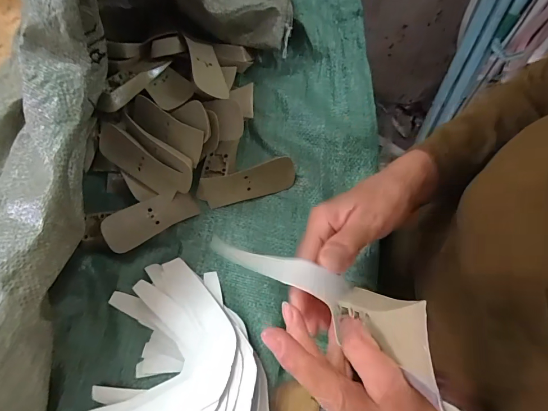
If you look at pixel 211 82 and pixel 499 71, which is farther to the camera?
pixel 499 71

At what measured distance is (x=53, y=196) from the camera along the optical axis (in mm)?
234

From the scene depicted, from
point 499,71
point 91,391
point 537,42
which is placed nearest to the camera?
point 91,391

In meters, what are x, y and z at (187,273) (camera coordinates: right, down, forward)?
(-0.099, 0.077, 0.359)

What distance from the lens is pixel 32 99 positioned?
24.0cm

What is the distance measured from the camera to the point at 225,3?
36.6 centimetres

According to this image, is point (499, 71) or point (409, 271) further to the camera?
point (499, 71)

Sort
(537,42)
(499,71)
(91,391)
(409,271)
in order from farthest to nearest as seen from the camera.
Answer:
(499,71), (537,42), (409,271), (91,391)

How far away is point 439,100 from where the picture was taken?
899 millimetres

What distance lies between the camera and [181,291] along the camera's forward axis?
1.143 ft

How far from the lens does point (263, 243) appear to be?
37.5 cm

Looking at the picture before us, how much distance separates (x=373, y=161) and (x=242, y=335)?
258 mm

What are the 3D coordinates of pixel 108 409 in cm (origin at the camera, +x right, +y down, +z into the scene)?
(-16.9, 20.7, 31.5)

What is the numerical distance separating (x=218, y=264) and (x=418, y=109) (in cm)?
114.1

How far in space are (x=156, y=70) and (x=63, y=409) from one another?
0.39 meters

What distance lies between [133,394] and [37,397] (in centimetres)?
8.5

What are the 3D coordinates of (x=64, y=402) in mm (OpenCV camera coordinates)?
(-215, 202, 316)

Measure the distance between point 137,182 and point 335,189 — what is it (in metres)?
0.24

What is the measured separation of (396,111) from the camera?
124.5cm

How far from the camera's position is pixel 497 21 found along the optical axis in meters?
0.73

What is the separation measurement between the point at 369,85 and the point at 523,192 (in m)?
0.26

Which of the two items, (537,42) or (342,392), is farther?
(537,42)

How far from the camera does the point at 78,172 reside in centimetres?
29.6
